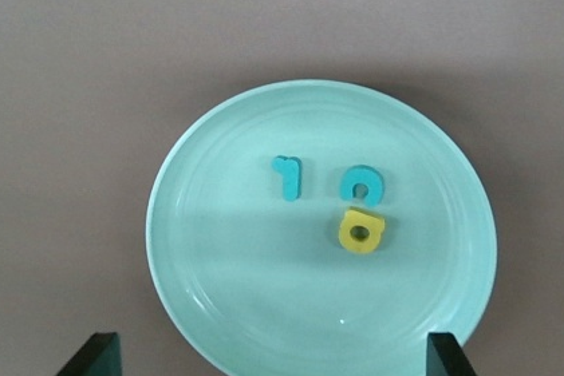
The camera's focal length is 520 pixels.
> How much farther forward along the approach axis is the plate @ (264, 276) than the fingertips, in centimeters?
The plate @ (264, 276): 15.1 centimeters.
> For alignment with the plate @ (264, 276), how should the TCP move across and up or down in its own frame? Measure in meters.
Move 0.017 meters to the left and 0.030 meters down.
